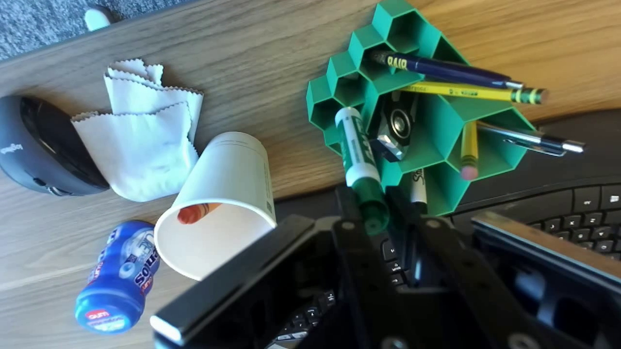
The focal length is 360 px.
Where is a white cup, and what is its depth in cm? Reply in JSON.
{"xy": [230, 170], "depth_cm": 25.4}
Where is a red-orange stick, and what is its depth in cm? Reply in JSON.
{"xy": [194, 213], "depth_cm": 22.6}
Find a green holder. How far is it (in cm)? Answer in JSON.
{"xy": [437, 121], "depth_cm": 24.4}
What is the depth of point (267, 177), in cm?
28.7
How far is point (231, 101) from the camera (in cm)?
29.5
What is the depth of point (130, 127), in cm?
29.4
